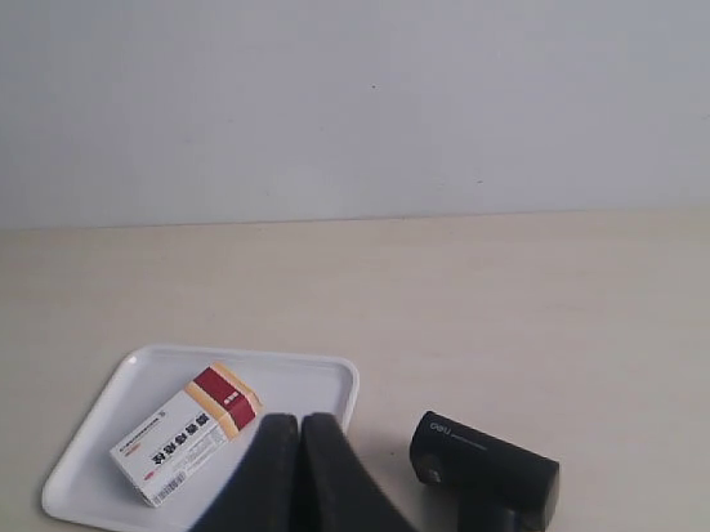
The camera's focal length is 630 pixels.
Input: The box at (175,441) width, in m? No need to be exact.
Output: roughly 0.06 meters
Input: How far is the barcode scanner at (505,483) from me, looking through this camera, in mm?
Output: Close to 413 millimeters.
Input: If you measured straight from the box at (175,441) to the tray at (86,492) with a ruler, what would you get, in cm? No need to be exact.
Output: Close to 11 centimeters.
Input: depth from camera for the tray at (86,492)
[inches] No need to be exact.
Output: It's 23 inches away.
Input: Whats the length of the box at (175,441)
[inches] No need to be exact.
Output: Looks like 5 inches.
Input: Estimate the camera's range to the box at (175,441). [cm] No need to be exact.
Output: Estimated at 54 centimeters.
